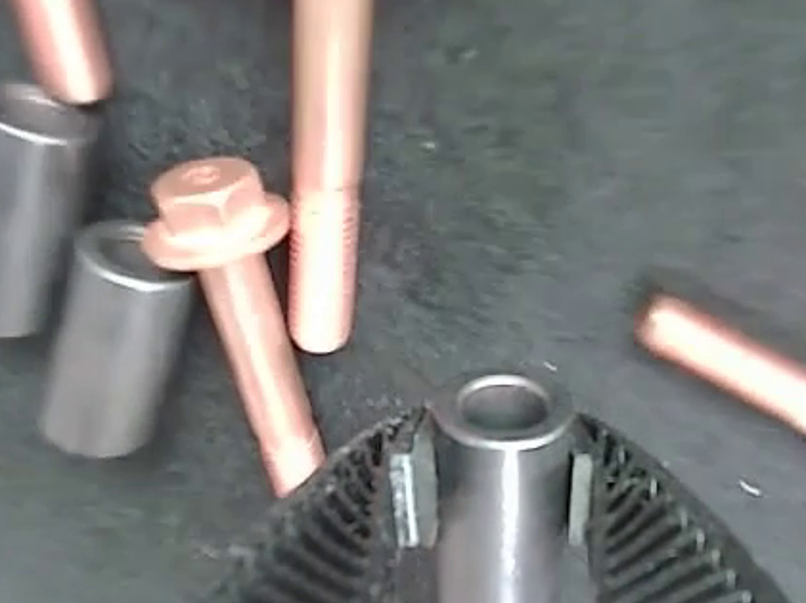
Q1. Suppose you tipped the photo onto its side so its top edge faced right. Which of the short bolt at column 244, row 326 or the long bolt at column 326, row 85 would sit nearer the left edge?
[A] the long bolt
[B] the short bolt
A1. B

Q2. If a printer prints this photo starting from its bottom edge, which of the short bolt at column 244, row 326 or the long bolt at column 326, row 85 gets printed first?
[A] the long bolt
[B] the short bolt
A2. B

